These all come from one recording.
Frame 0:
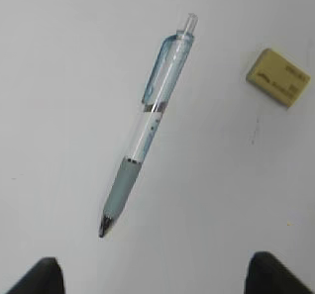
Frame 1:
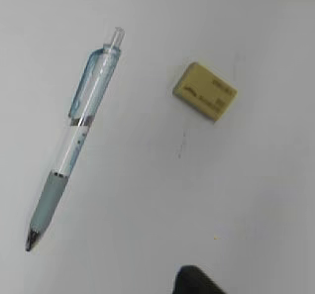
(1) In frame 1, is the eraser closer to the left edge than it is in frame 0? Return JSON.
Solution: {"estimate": "yes"}
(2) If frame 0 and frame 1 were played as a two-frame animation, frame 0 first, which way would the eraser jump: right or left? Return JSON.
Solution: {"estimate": "left"}
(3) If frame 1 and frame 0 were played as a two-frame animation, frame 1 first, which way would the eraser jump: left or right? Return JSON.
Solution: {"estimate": "right"}
